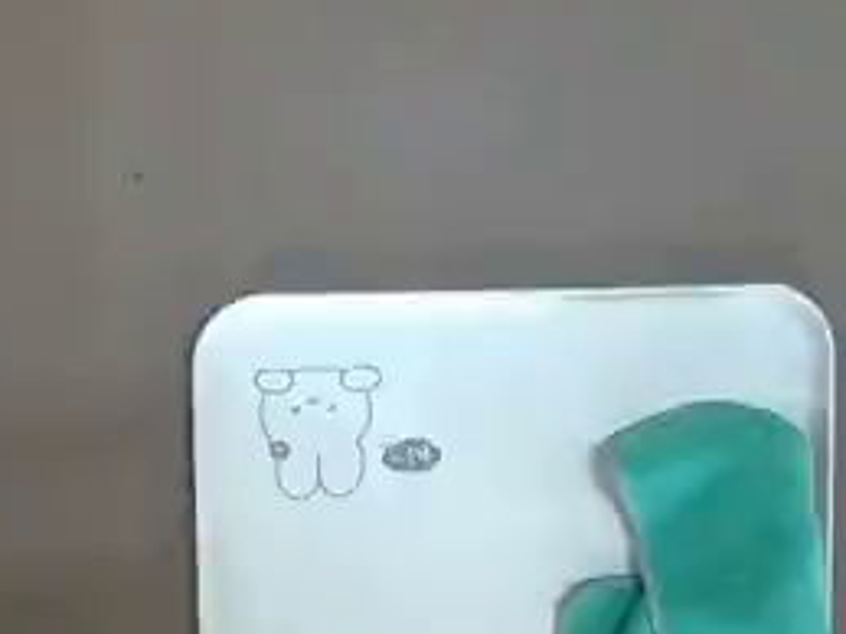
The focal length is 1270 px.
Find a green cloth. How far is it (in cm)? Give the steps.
Position in the image: (716, 589)
Edge pixels: (559, 619), (825, 568)
Size in the image = sqrt((825 - 559)**2 + (619 - 568)**2) = 271 px
Actual size ~ 12.4 cm
Distance from the camera = focal length * actual size / size in the image = 1270 * 12.4 / 271 = 58.1 cm
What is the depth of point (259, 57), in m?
0.593
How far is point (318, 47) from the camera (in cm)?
59.4
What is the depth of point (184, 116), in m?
0.593
